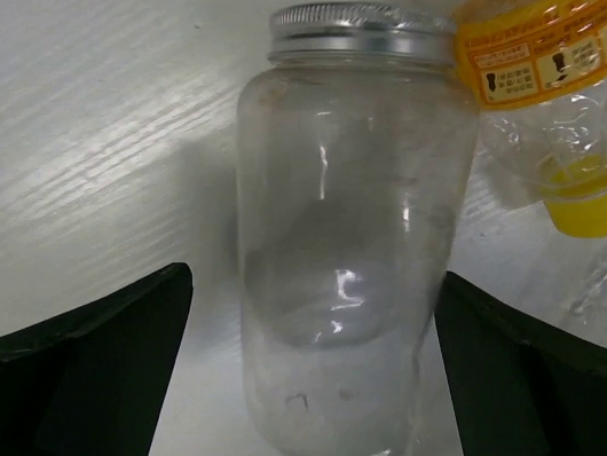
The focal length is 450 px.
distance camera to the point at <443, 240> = 6.4 inches
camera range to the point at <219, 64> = 6.2 inches
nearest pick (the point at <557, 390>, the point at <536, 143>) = The point at <557, 390>
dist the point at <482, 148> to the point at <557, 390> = 4.8 inches
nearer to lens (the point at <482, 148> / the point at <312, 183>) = The point at <312, 183>
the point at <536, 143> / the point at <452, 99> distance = 1.8 inches
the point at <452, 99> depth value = 5.8 inches
